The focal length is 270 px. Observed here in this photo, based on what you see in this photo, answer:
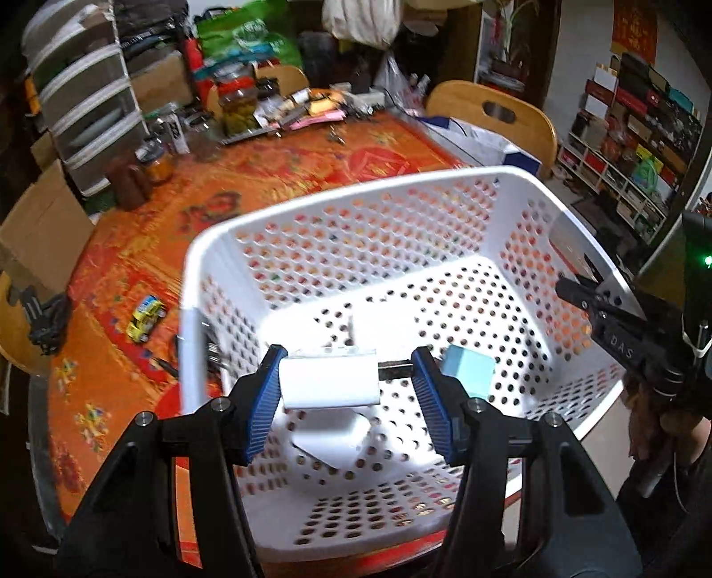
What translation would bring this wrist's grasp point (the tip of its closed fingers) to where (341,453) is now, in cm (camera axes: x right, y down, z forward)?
(-0.4, 9.0, 3.9)

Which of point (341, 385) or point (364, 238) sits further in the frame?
point (364, 238)

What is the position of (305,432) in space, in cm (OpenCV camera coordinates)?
(-3.1, 11.2, 17.8)

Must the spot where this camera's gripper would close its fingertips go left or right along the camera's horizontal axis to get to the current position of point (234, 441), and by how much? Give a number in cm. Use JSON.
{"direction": "left", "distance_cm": 3.0}

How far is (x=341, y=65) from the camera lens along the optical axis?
90.3 centimetres

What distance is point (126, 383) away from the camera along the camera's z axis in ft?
0.76

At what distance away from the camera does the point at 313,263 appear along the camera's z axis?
242mm

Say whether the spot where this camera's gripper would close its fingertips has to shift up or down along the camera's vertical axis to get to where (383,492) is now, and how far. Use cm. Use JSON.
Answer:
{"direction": "down", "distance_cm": 11.2}

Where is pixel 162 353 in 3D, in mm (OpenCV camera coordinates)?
(-217, 85, 259)

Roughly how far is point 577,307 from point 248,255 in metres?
0.28

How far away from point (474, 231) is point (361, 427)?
0.737 feet

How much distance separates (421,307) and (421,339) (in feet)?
0.11

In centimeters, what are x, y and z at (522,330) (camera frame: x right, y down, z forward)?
(18.5, 5.3, 24.6)

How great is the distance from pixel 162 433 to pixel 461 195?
265mm

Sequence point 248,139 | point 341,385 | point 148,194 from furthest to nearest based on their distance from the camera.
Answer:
1. point 248,139
2. point 148,194
3. point 341,385

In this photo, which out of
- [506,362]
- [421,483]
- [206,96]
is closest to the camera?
[421,483]

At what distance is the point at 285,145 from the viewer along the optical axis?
0.52 m

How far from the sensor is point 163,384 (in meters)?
0.24

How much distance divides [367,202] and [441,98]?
26.63 inches

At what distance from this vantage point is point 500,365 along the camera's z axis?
0.734 ft

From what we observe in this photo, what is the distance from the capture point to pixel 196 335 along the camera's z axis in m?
0.13

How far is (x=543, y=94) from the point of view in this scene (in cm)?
188.6

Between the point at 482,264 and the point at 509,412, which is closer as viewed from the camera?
the point at 509,412

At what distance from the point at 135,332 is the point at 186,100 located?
35.77 inches

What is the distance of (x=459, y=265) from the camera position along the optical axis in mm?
297

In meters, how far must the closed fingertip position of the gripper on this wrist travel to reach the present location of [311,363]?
0.03

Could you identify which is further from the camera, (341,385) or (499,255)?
(499,255)
